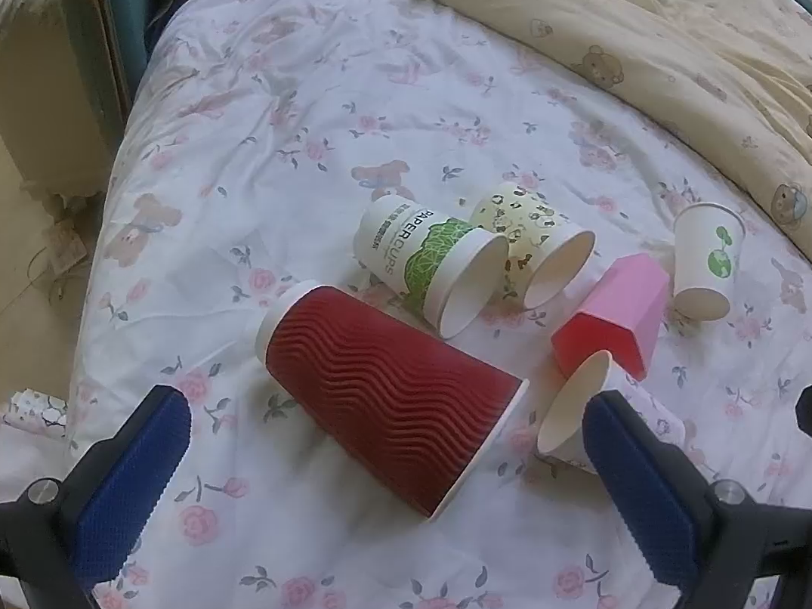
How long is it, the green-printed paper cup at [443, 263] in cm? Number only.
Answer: 9.8
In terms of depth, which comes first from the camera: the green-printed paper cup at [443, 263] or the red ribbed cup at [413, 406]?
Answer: red ribbed cup
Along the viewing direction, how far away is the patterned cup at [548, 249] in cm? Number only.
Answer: 27.9
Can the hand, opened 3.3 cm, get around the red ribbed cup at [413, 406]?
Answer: No.
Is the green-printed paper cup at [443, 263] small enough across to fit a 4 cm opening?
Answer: No.
